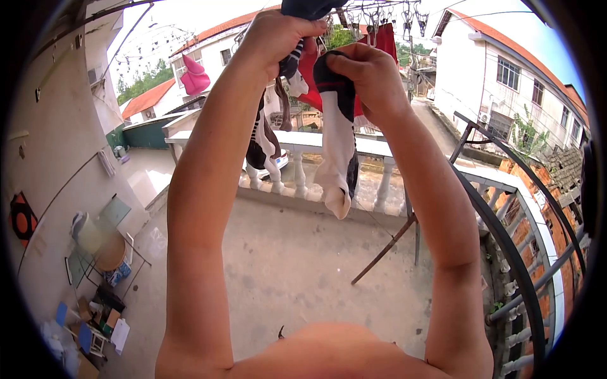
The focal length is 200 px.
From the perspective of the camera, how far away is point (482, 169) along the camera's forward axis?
3.671ft

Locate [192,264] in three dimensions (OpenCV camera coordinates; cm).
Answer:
(-12.2, 8.5, 18.3)

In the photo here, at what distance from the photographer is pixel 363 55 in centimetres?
18.2

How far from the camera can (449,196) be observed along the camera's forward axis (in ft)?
0.58

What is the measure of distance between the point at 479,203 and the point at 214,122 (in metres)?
0.50

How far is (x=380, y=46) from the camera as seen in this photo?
1.054 ft

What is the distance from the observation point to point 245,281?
143.8 cm

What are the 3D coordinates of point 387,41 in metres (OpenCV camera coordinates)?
(0.204, -0.343, 0.322)

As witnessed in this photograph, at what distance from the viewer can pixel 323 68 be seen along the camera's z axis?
0.672ft

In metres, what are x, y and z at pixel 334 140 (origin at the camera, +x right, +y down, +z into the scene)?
(0.044, -0.062, 0.242)

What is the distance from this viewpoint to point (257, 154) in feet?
1.20

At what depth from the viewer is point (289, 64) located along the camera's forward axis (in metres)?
0.18

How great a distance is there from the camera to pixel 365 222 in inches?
69.35
